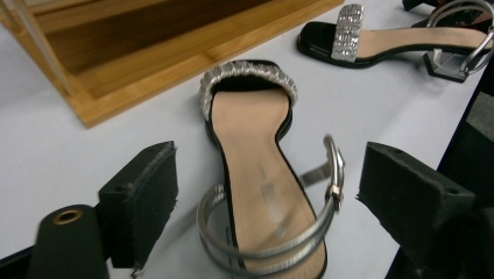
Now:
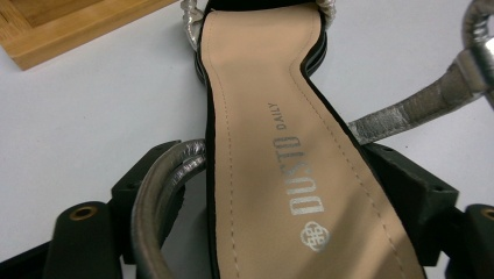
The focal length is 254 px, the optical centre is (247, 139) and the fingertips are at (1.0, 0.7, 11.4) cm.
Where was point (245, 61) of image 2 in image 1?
[240, 131]
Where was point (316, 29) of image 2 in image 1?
[285, 109]
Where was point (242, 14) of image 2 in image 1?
[238, 95]
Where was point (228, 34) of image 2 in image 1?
[229, 110]
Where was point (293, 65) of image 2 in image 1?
[270, 136]
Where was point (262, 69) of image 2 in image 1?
[251, 137]
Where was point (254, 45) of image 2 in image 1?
[246, 120]
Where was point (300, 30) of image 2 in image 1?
[275, 109]
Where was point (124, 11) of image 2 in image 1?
[156, 88]
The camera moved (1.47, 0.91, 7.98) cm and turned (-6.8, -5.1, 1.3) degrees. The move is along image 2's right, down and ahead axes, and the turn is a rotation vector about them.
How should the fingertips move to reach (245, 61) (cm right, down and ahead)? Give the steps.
Match in image 1: (240, 131)
Lens distortion: small
Without the rotation = (240, 131) rotated by (6.8, 5.1, -1.3) degrees = (262, 100)
Shift in y = 100 - 61 = 39 px
Pixels from centre = 100 - 139 = -39 px
Depth = (focal length * move down - pixels from centre * move ahead) / shift = (254 * 0.91 - (-39) * 7.98) / 39 = (231.14 - (-311.22)) / 39 = 542.36 / 39 = 13.9 cm
Right of the camera = (x - centre x) * depth / focal length = (245 - 247) * 13.9 / 254 = -0.1 cm
Down from the camera = (y - centre y) * depth / focal length = (61 - 139) * 13.9 / 254 = -4.3 cm
Offset = (right, down, depth) - fingertips = (-0.1, -4.3, 13.9) - (1.0, 0.7, 11.4) = (-1.1, -5.0, 2.5) cm
Between the fingers? no
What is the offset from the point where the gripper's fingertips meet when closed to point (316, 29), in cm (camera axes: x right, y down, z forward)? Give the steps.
Match in image 1: (285, 109)
Lens distortion: small
Without the rotation = (285, 109) rotated by (6.8, 5.1, -1.3) degrees = (309, 76)
Shift in y = 76 - 29 = 47 px
Pixels from centre = 76 - 139 = -63 px
Depth = (focal length * move down - pixels from centre * move ahead) / shift = (254 * 0.91 - (-63) * 7.98) / 47 = (231.14 - (-502.74)) / 47 = 733.88 / 47 = 15.6 cm
Right of the camera = (x - centre x) * depth / focal length = (316 - 247) * 15.6 / 254 = 4.2 cm
Down from the camera = (y - centre y) * depth / focal length = (29 - 139) * 15.6 / 254 = -6.8 cm
Offset = (right, down, depth) - fingertips = (4.2, -6.8, 15.6) - (1.0, 0.7, 11.4) = (3.2, -7.5, 4.2) cm
Between the fingers? no
